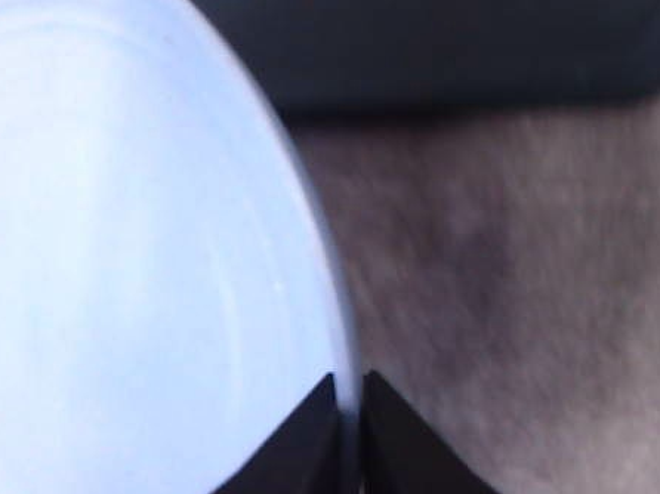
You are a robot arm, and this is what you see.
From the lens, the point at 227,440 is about 147 millimetres away.
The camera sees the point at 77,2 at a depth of 144 millimetres.
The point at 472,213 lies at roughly 203 millimetres from the camera.
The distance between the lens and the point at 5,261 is 182 millimetres.
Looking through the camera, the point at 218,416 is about 148 millimetres away.
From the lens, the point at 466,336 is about 199 millimetres away.
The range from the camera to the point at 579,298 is 181 millimetres.
